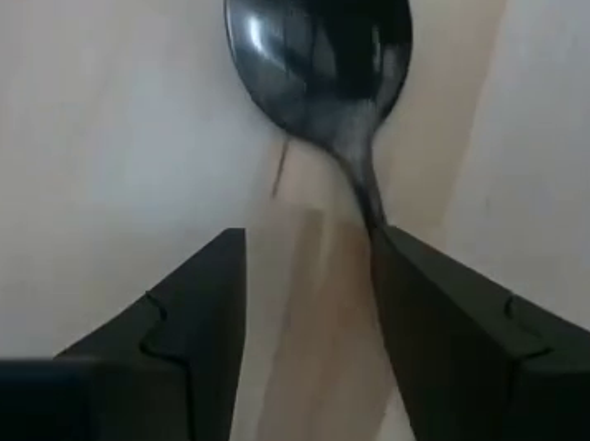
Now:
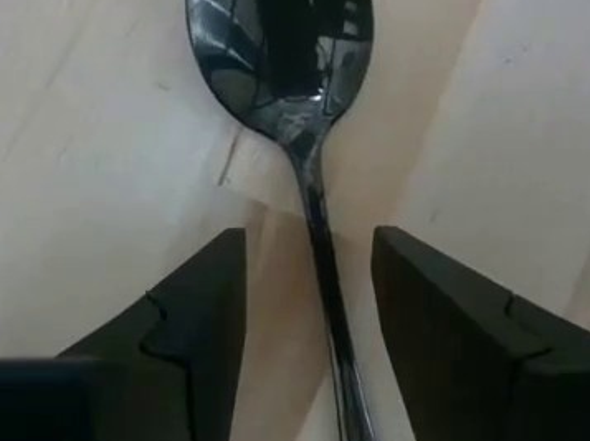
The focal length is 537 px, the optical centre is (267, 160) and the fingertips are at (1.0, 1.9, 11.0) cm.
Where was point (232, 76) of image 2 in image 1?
[275, 86]
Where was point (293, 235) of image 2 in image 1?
[351, 239]
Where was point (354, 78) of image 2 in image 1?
[396, 76]
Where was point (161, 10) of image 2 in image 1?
[199, 28]
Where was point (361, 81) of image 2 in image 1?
[403, 79]
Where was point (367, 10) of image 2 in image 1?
[405, 10]
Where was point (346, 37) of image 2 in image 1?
[386, 38]
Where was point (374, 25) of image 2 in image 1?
[412, 24]
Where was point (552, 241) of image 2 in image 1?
out of view
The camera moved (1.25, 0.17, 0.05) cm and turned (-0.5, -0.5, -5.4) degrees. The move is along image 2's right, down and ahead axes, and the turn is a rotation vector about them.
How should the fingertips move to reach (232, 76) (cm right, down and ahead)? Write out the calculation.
Same point in image 1: (275, 86)
Lens distortion: small
Without the rotation = (275, 86) rotated by (0.5, 0.5, 5.4) degrees = (287, 83)
Disparity in x = 287 − 232 = 55 px
Pixels from centre = 287 − 267 = 20 px
Depth = (focal length × move right − pixels from centre × move ahead) ÷ disparity = (537 × 1.25 − 20 × 0.05) ÷ 55 = (671.25 − 1) ÷ 55 = 670.25 ÷ 55 = 12.2 cm
Right of the camera = (x − centre x) × depth ÷ focal length = (232 − 267) × 12.2 ÷ 537 = -0.8 cm
Down from the camera = (y − centre y) × depth ÷ focal length = (76 − 160) × 12.2 ÷ 537 = -1.9 cm
From the fingertips = (right, down, depth) − fingertips = (-0.8, -1.9, 12.2) − (1.0, 1.9, 11.0) = (-1.8, -3.8, 1.2) cm
Is that point where the fingertips would close? no
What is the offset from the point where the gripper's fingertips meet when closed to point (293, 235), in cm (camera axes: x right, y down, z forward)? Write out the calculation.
Same point in image 1: (351, 239)
Lens distortion: small
Without the rotation = (351, 239) rotated by (0.5, 0.5, 5.4) degrees = (348, 242)
Disparity in x = 348 − 293 = 55 px
Pixels from centre = 348 − 267 = 81 px
Depth = (focal length × move right − pixels from centre × move ahead) ÷ disparity = (537 × 1.25 − 81 × 0.05) ÷ 55 = (671.25 − 4.05) ÷ 55 = 667.2 ÷ 55 = 12.1 cm
Right of the camera = (x − centre x) × depth ÷ focal length = (293 − 267) × 12.1 ÷ 537 = 0.6 cm
Down from the camera = (y − centre y) × depth ÷ focal length = (235 − 160) × 12.1 ÷ 537 = 1.7 cm
From the fingertips = (right, down, depth) − fingertips = (0.6, 1.7, 12.1) − (1.0, 1.9, 11.0) = (-0.4, -0.2, 1.1) cm
Is that point where the fingertips would close? maybe
